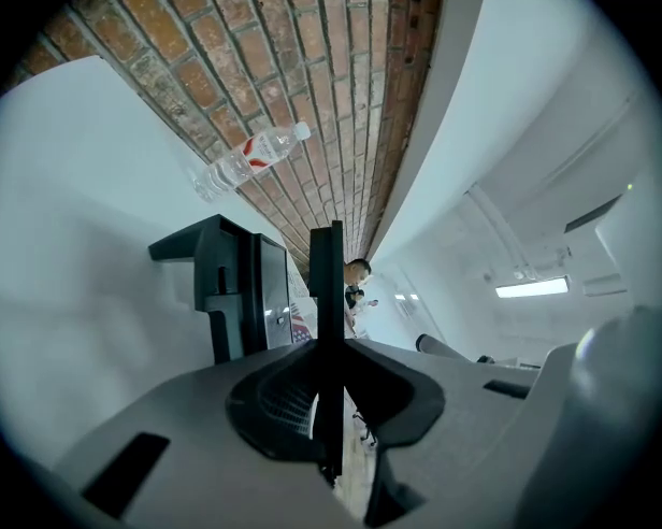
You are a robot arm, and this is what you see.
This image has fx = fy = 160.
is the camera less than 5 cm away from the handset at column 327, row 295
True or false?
false
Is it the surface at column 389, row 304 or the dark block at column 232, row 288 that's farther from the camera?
the surface at column 389, row 304
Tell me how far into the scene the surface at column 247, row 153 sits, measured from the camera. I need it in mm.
219 mm
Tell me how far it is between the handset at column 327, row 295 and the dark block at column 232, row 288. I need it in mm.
77 mm
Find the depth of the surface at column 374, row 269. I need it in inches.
129.1 in
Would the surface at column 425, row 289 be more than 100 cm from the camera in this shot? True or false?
true
